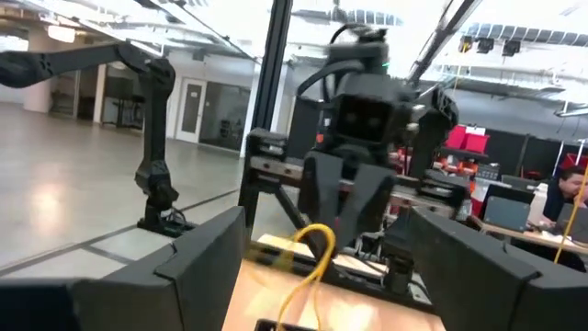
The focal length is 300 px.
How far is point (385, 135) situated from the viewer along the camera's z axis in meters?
0.244

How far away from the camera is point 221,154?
5.368 m

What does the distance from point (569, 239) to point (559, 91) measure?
3.151 m

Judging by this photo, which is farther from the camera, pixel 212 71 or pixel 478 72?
pixel 212 71

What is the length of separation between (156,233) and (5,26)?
6250 millimetres

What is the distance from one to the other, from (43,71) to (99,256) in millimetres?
1864

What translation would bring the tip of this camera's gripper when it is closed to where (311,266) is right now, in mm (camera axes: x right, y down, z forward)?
(28, 213, 583)

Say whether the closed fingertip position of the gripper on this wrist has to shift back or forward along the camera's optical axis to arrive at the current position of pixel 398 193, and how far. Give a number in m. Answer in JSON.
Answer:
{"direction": "forward", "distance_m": 0.138}

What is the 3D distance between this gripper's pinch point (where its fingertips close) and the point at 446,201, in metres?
0.172

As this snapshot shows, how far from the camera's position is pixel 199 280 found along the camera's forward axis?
6.9 centimetres

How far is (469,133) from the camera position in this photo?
2.096 m

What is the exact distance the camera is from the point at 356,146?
0.257m

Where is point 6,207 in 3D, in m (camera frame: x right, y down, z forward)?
(-2.518, 0.351, 2.570)

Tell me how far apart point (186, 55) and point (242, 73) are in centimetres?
99.7

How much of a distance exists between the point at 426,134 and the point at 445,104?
64mm

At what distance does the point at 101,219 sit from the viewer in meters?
2.699

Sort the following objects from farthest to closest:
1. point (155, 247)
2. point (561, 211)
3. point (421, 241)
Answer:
point (155, 247) → point (561, 211) → point (421, 241)

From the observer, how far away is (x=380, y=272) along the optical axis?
0.692 meters

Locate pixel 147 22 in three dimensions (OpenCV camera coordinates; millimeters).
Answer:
(-2351, -2295, 4678)

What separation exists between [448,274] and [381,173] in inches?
5.88

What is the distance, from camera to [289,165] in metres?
0.262

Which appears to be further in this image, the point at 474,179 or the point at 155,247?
the point at 155,247

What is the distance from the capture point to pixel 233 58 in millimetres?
5058

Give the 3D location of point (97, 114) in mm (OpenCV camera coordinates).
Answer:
(-3636, -968, 5420)

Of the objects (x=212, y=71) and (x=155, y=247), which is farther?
(x=212, y=71)

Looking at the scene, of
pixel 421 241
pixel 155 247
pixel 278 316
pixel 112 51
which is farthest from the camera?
pixel 155 247

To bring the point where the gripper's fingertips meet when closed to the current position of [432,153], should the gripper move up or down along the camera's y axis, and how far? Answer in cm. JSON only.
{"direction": "up", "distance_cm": 4.6}
